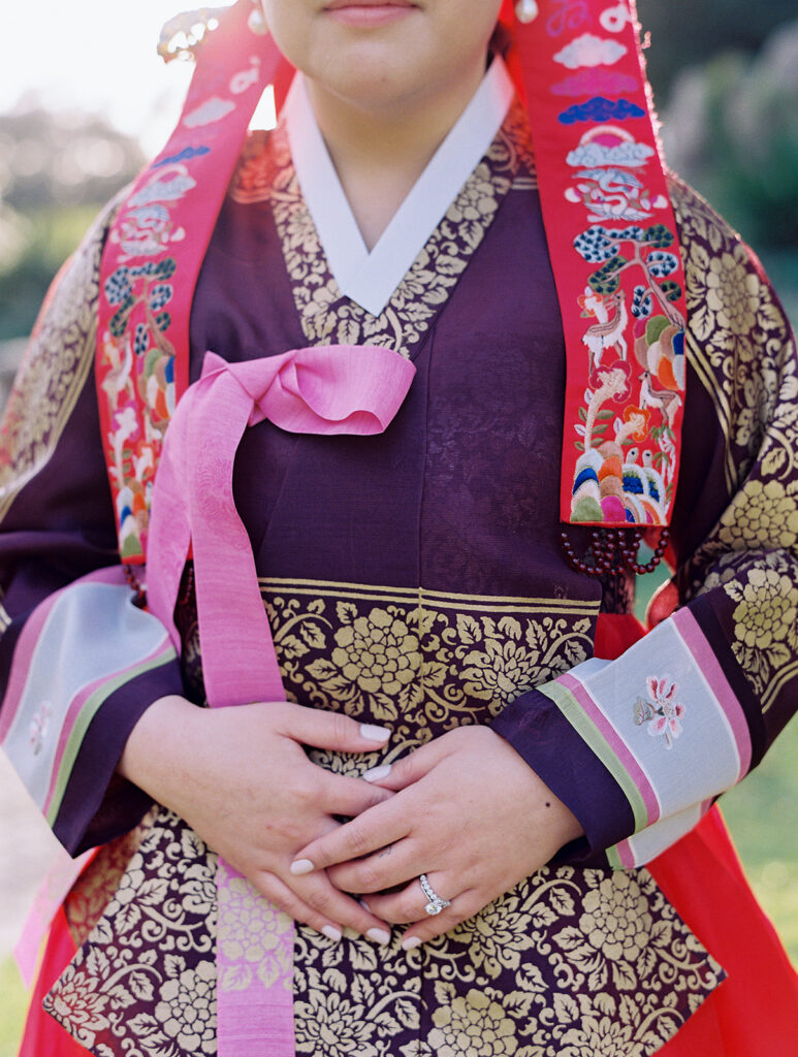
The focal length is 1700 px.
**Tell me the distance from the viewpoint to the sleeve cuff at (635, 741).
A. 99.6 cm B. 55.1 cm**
A.

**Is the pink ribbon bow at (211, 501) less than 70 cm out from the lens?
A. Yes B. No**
B.

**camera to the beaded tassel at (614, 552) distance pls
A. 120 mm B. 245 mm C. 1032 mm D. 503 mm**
C.

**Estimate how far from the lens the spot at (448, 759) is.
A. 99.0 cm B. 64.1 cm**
A.

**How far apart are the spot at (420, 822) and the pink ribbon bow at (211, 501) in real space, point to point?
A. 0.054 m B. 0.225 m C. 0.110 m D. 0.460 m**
B.

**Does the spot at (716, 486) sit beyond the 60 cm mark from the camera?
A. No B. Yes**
B.

